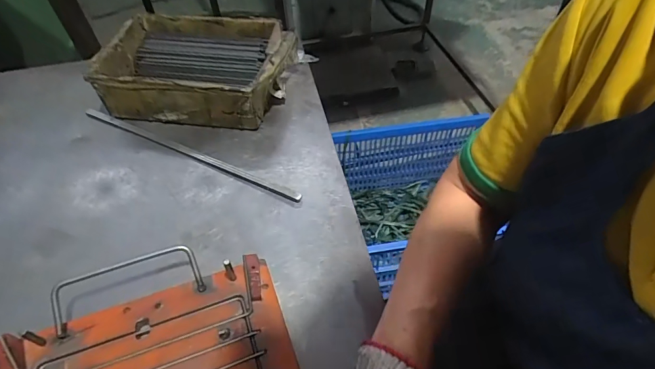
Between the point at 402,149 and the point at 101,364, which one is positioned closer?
the point at 101,364

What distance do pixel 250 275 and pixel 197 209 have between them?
0.442 feet

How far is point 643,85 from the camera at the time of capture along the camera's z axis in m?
0.213

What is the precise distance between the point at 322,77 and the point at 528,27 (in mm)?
1257

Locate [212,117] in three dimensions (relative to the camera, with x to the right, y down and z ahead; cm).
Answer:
(-16.1, -9.4, 54.3)

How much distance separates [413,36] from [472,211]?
168.3 cm

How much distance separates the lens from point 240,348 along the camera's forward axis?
355 mm

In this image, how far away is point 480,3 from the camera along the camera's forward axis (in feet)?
7.638

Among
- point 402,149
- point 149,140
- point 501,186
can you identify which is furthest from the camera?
point 402,149

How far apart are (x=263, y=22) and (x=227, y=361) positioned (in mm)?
474

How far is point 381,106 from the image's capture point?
1.689m

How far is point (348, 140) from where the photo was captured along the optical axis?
1.139 meters

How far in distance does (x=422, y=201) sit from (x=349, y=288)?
0.923 metres

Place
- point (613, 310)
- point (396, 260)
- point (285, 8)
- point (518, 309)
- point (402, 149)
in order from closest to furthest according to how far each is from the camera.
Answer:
point (613, 310)
point (518, 309)
point (396, 260)
point (402, 149)
point (285, 8)

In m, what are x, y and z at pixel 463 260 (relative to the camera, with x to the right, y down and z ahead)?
(0.115, 0.065, 0.330)

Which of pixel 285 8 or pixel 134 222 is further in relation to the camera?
pixel 285 8

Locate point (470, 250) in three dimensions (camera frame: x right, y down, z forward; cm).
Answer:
(12.2, 5.7, 33.4)

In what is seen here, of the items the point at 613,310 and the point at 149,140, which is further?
the point at 149,140

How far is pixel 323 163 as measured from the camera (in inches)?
20.32

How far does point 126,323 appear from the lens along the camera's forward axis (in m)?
0.369

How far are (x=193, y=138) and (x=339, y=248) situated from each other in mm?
261

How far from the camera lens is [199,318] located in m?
0.371

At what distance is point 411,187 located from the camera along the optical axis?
1330 mm
